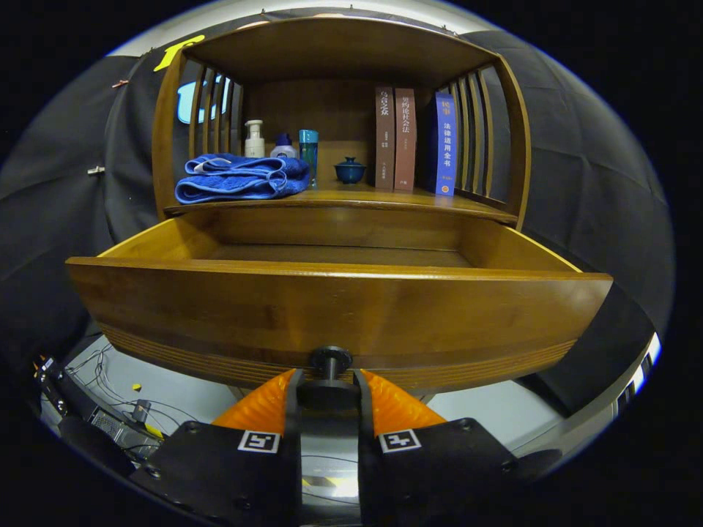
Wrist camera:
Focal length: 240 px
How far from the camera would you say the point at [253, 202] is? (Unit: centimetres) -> Roughly 26.9 centimetres.
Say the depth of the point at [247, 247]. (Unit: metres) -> Looks like 0.403 metres.
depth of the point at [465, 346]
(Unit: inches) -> 5.9 inches.
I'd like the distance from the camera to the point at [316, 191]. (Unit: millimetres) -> Close to 361 millimetres.
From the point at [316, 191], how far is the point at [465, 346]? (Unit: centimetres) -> ~32.1 centimetres
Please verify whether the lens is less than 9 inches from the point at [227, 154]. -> no
